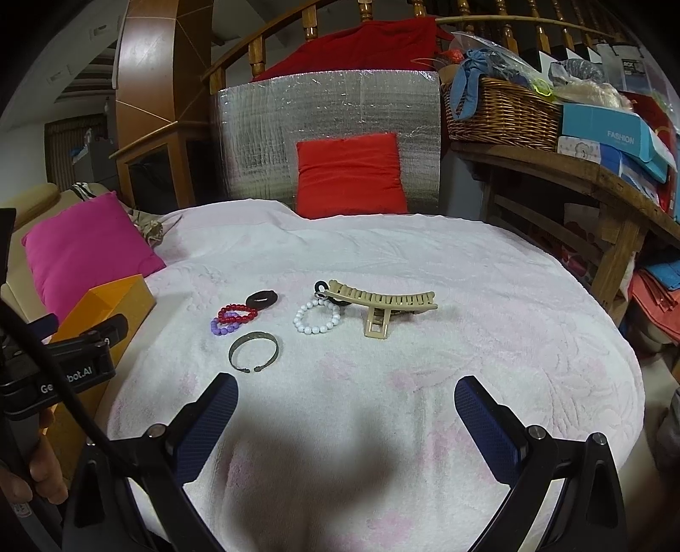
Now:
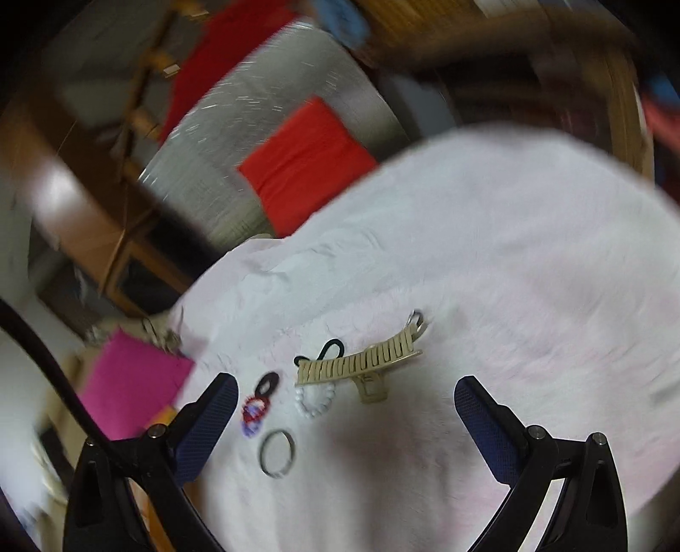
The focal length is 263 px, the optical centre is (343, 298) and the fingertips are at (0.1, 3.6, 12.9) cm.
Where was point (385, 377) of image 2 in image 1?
[389, 325]
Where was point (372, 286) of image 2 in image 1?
[393, 273]
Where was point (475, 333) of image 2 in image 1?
[464, 324]
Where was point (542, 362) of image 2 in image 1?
[508, 354]
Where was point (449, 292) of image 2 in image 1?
[452, 297]
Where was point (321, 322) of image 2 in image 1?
[340, 275]
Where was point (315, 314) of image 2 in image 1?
[334, 269]
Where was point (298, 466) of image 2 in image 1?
[276, 367]
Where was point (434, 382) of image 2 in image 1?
[429, 340]
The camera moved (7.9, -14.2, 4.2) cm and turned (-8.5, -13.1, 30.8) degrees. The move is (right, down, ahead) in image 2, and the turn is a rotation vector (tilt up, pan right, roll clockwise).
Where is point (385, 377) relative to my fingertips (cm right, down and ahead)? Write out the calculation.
Same point in image 1: (389, 325)
Lens distortion: small
Without the rotation = (389, 325) rotated by (8.5, 13.1, -30.8) degrees = (450, 242)
Parallax in y = 242 − 377 = -135 px
Pixels from centre = 242 − 298 = -56 px
Depth = (focal length × move down − pixels from centre × move ahead) ÷ parallax = (263 × (-14.2) − (-56) × 4.2) ÷ (-135) = (-3734.6 − (-235.2)) ÷ (-135) = -3499.4 ÷ (-135) = 25.9 cm
Right of the camera ≈ 4.3 cm
Down from the camera ≈ 8.1 cm
Offset = (right, down, depth) − fingertips = (4.3, 8.1, 25.9) − (0.1, 3.6, 12.9) = (4.2, 4.5, 13.0) cm
Is that point where the fingertips would close? no
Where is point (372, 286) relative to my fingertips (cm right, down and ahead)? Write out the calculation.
Same point in image 1: (393, 273)
Lens distortion: small
Without the rotation = (393, 273) rotated by (8.5, 13.1, -30.8) degrees = (426, 190)
Parallax in y = 190 − 286 = -96 px
Pixels from centre = 190 − 298 = -108 px
Depth = (focal length × move down − pixels from centre × move ahead) ÷ parallax = (263 × (-14.2) − (-108) × 4.2) ÷ (-96) = (-3734.6 − (-453.6)) ÷ (-96) = -3281 ÷ (-96) = 34.2 cm
Right of the camera = (x − centre x) × depth ÷ focal length = (372 − 343) × 34.2 ÷ 263 = 3.8 cm
Down from the camera = (y − centre y) × depth ÷ focal length = (286 − 298) × 34.2 ÷ 263 = -1.6 cm
Offset = (right, down, depth) − fingertips = (3.8, -1.6, 34.2) − (0.1, 3.6, 12.9) = (3.7, -5.2, 21.3) cm
Is that point where the fingertips would close? no
